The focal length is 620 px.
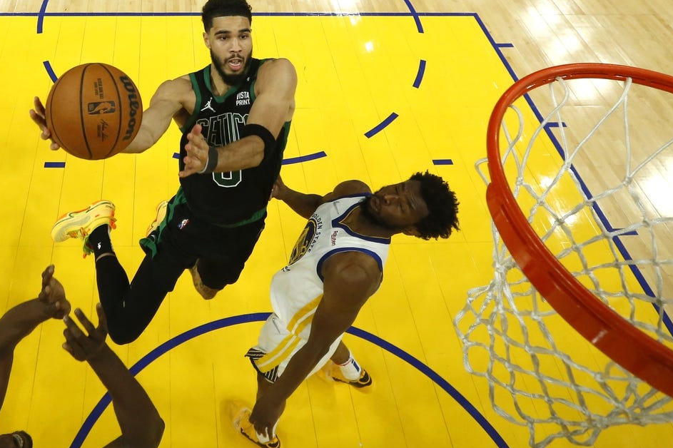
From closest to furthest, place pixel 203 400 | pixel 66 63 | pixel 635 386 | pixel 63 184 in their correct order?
pixel 635 386 → pixel 203 400 → pixel 63 184 → pixel 66 63

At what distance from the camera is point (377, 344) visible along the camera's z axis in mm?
3937

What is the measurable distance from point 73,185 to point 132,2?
2.74 m

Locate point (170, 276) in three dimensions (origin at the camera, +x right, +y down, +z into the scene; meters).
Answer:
(-0.92, 0.29, 3.44)

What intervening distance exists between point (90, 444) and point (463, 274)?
2.59m

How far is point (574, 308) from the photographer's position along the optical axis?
214cm

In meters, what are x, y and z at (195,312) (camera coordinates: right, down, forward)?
(-0.90, 0.57, 3.96)

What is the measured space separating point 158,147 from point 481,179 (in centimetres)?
259

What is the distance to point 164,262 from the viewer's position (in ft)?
11.2

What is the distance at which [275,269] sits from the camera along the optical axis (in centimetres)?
425

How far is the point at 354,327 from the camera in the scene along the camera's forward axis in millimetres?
4007

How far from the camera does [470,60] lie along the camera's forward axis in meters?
6.13

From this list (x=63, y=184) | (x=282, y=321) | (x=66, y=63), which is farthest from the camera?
(x=66, y=63)

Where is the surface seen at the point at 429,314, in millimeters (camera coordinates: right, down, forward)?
(613, 601, 4138)

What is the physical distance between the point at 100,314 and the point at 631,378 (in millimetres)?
2128

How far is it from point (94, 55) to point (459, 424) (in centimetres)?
441

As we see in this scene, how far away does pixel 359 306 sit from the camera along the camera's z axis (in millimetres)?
2648

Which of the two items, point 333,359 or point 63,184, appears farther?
point 63,184

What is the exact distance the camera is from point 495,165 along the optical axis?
2584mm

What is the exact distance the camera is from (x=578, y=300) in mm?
2117

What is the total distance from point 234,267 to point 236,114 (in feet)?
3.01

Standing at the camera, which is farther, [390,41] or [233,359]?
[390,41]

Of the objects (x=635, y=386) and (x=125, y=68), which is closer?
(x=635, y=386)
